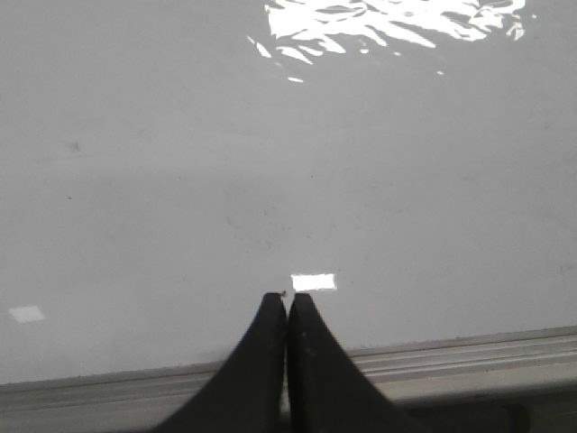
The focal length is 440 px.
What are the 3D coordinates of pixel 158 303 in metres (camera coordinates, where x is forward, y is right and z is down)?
(0.166, -0.048, 0.039)

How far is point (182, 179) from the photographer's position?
0.554 feet

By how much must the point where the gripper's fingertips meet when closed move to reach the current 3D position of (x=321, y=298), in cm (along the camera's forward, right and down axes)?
(4.9, 1.3, 0.4)

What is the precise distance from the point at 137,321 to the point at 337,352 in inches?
4.15

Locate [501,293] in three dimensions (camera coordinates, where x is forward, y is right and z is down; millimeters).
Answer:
(166, 79, 35)

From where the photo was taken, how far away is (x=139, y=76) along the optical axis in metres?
0.171

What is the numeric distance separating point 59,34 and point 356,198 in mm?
130

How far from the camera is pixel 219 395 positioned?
0.070 metres

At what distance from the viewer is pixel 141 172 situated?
16.9 centimetres

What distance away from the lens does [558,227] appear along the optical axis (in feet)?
0.551

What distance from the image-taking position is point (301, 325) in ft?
0.307

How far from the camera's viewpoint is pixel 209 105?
0.171 meters

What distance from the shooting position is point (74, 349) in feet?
0.539

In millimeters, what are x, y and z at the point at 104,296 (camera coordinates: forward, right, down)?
(166, -68, 36)

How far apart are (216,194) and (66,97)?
6.8 cm

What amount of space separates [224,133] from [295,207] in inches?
1.55

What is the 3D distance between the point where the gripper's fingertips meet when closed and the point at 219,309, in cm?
5.6

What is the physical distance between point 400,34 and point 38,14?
14.0 centimetres

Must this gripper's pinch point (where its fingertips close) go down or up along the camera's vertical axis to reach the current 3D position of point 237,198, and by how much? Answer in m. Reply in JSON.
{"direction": "up", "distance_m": 0.033}

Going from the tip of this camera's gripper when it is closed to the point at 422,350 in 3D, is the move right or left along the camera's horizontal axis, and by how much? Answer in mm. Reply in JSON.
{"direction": "right", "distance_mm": 49}

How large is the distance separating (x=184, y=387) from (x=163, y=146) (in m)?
0.088

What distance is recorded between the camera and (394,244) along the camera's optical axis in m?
0.167
